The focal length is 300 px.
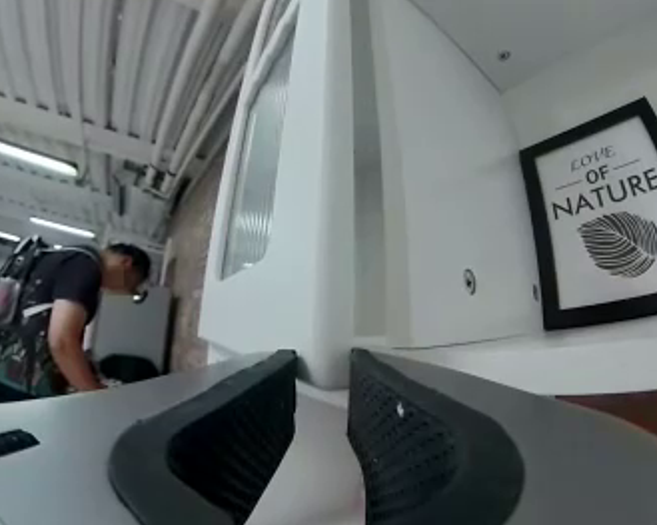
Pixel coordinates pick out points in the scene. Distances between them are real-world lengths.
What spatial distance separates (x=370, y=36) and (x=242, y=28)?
4.303ft

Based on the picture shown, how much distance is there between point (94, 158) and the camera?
2.693m

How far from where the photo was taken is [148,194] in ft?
9.646

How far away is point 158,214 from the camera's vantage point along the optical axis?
10.994 ft

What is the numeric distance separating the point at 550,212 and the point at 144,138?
326.1 centimetres

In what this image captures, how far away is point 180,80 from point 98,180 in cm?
270.8

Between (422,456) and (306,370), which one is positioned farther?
(306,370)

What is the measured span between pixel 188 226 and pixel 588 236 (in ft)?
8.651

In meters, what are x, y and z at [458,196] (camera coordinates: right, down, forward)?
(0.085, -0.041, 0.185)

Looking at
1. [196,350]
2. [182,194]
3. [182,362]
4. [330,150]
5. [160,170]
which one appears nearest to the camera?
[330,150]

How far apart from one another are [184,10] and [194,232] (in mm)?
1529

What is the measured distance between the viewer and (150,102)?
203.1cm

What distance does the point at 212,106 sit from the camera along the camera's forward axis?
1.619 metres

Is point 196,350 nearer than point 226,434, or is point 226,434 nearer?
point 226,434

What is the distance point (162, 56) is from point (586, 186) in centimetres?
234.2

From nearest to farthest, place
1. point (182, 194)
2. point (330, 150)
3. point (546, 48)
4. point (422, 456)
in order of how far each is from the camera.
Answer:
1. point (422, 456)
2. point (330, 150)
3. point (546, 48)
4. point (182, 194)

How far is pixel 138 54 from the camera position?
1.543 m

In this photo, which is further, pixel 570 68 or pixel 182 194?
pixel 182 194

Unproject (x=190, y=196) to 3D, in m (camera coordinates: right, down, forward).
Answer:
(-1.320, -0.600, 2.666)

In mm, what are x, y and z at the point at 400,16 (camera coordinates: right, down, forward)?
(63, -203, 198)

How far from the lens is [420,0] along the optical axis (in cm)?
21.7

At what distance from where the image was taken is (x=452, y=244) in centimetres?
16.3

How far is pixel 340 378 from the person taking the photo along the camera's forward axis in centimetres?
11.9
